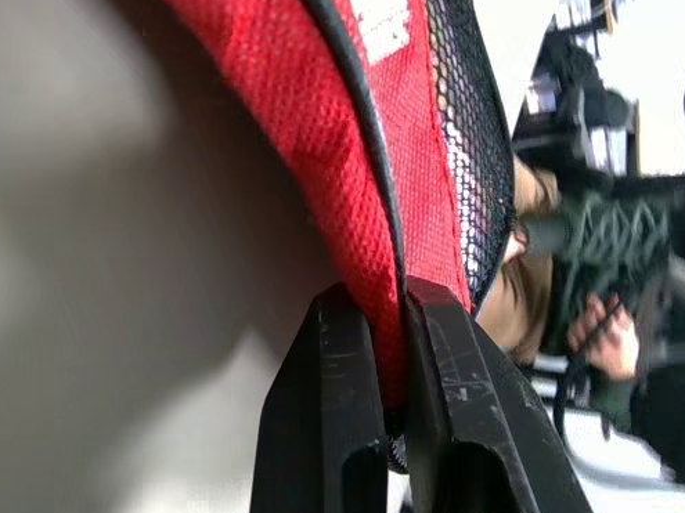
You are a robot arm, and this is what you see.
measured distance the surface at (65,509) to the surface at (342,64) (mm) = 77
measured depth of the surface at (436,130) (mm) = 131
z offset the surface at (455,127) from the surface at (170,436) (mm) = 57
